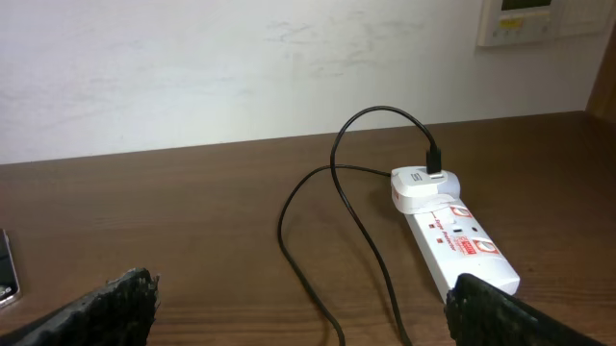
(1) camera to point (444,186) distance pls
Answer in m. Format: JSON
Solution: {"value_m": 0.335}
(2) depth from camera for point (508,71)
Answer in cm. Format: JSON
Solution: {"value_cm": 57.0}
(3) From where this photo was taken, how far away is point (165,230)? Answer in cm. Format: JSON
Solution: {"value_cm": 40.0}
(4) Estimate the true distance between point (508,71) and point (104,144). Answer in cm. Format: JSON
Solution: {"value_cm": 78.8}
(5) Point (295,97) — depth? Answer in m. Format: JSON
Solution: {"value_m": 0.585}
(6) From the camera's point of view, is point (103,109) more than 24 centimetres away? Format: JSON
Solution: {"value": true}
